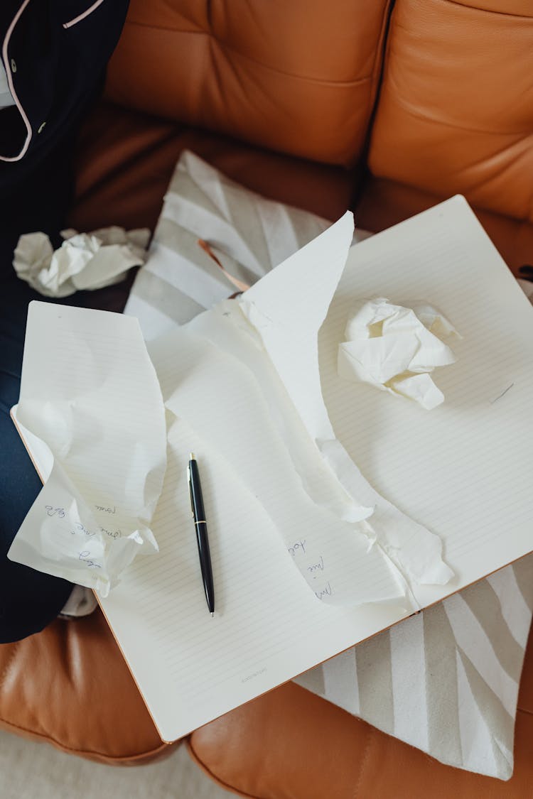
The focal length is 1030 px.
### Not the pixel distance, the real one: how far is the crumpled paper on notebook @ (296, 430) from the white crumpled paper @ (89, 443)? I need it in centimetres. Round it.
16 centimeters

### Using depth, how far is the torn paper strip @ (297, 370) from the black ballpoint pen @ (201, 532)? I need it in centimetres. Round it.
15 centimeters

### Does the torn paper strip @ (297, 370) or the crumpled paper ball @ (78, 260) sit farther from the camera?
The crumpled paper ball

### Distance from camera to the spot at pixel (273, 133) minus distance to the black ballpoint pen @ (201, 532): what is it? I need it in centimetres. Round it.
26 centimeters

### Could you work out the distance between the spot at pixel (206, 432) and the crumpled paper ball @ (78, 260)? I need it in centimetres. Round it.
26 centimeters

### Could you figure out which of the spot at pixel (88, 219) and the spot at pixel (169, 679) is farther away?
The spot at pixel (88, 219)

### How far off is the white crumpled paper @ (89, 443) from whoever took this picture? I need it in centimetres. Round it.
81 centimeters

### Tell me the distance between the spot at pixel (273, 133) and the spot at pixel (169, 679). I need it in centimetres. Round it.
57 centimeters

